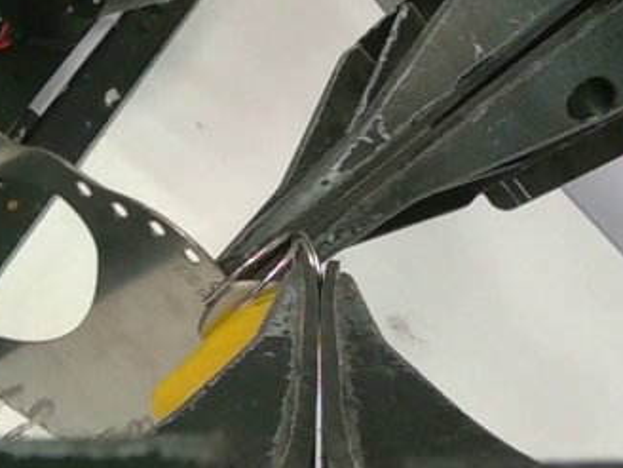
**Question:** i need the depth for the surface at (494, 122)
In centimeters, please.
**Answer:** I'd estimate 15.9 cm.

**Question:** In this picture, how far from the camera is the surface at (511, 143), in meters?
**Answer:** Close to 0.160 m.

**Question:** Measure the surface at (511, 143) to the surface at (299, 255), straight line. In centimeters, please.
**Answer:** Roughly 4.8 cm in a straight line.

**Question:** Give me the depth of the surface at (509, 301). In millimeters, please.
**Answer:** I'd estimate 737 mm.

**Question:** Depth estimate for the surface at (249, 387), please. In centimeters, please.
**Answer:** Around 9.3 cm.

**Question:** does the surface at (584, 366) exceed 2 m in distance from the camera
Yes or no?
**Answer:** no

